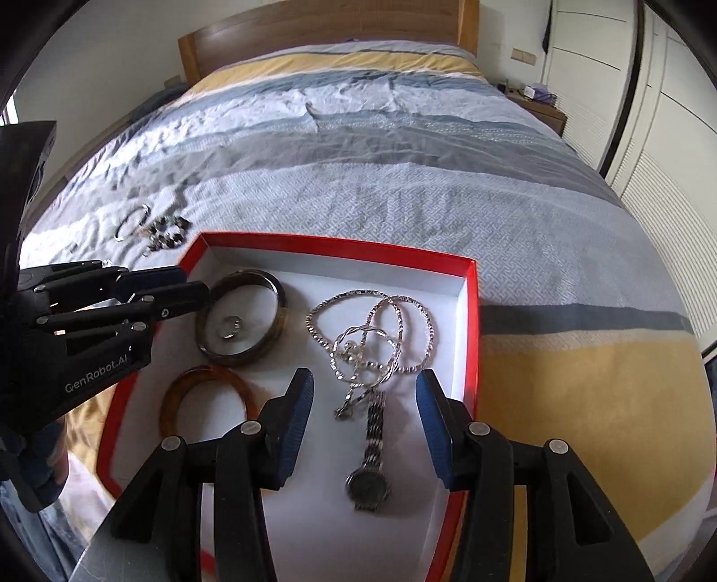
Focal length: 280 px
true distance point (296, 255) to point (426, 300) - 4 inches
point (558, 127) / point (388, 226) distance - 64 inches
camera range to point (388, 226) - 9 inches
